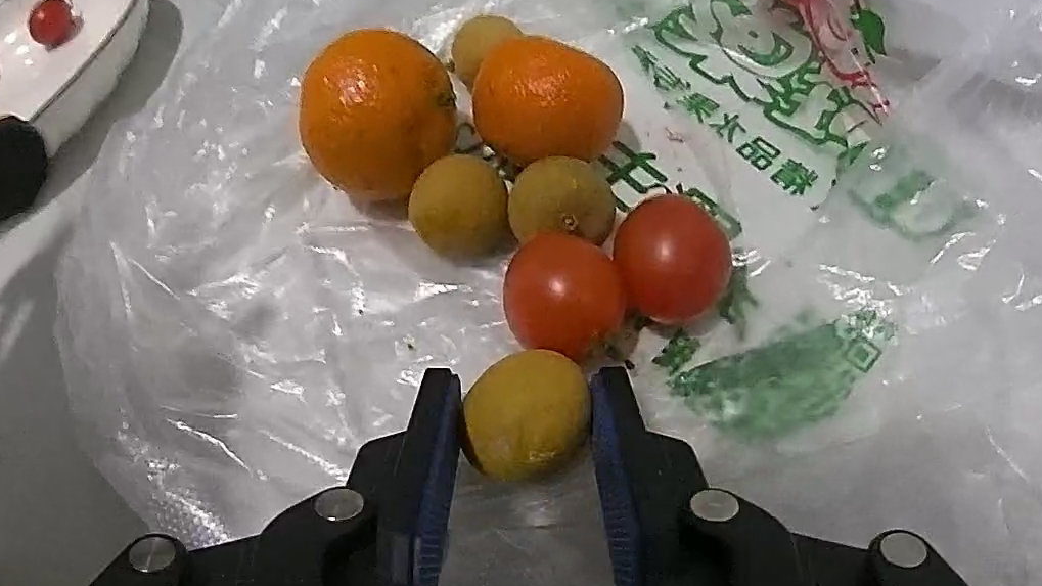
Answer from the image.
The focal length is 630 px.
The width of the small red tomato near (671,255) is 25 mm.
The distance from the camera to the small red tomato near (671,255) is 128 mm.
